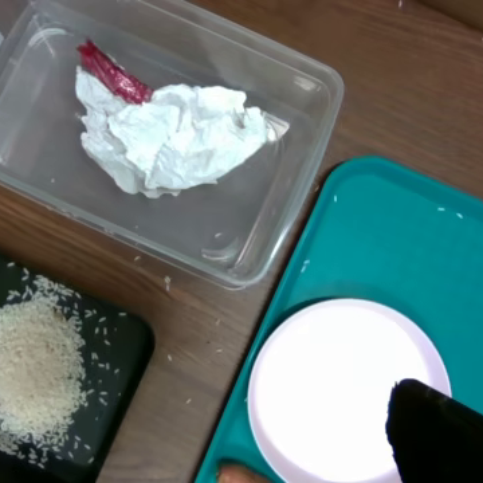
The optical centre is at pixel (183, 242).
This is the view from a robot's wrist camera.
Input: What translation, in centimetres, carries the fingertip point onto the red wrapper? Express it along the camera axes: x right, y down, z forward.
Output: (-5.3, -17.5, 29.6)
